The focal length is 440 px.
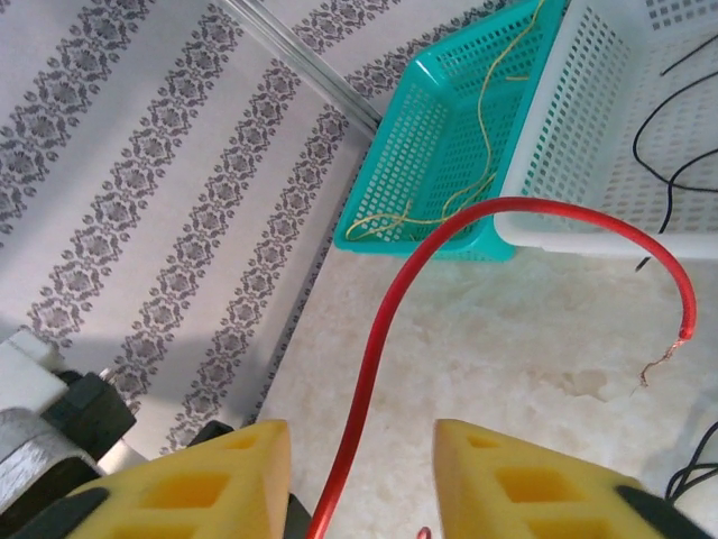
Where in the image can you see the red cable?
[381, 326]

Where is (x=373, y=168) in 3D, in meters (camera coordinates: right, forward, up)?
(0.020, 0.651, 0.155)

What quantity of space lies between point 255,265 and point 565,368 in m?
0.579

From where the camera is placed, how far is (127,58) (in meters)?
0.680

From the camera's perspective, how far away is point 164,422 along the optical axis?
74.4 cm

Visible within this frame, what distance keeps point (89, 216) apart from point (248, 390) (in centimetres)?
40.4

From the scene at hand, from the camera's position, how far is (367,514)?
0.509 m

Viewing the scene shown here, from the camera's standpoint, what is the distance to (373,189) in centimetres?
65.0

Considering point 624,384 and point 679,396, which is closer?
point 679,396

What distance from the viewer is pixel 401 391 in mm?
555

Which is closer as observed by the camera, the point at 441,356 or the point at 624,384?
the point at 624,384

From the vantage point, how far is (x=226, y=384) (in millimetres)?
807

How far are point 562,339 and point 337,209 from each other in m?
0.595

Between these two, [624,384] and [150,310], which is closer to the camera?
[624,384]

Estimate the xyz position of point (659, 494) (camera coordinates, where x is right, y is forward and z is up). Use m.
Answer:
(0.225, 0.328, -0.165)

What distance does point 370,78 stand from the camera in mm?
855

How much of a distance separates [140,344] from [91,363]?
0.074 metres

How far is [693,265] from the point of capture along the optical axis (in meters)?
0.376
